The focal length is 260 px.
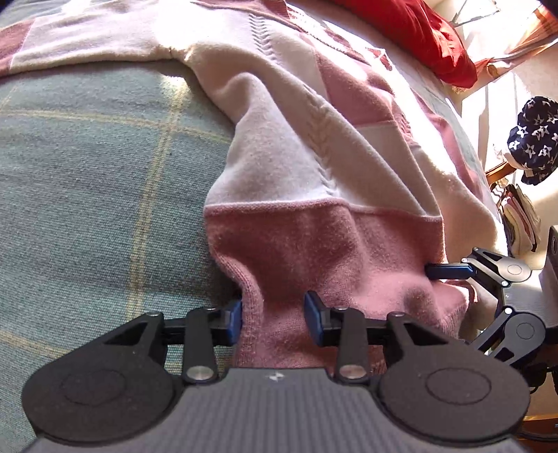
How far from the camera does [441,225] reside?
8.67 inches

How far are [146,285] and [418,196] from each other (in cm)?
23.9

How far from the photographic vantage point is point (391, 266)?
0.202 m

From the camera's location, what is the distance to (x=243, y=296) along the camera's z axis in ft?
0.433

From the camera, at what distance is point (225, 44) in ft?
0.546

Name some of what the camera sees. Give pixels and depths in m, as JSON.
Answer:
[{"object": "red pillow", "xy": [419, 35], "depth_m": 0.467}, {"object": "green checked bedcover", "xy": [87, 167], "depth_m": 0.125}, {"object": "sweater", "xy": [314, 195], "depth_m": 0.166}]

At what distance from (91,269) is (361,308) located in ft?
0.528

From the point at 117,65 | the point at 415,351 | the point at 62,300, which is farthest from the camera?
the point at 117,65

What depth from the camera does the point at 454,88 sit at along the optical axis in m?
1.408

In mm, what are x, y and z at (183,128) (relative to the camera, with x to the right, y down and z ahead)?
(-64, -75, 161)

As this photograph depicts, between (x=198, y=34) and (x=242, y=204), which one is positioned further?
(x=198, y=34)

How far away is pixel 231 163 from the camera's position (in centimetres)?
15.2

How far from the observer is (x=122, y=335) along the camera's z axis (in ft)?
0.250

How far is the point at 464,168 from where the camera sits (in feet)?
1.195

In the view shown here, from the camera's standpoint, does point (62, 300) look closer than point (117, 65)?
Yes

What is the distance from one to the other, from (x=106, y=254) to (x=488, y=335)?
26.6 centimetres

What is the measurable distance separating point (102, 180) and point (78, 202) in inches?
0.79

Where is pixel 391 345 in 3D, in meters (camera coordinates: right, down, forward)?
(0.040, 0.038, 0.079)
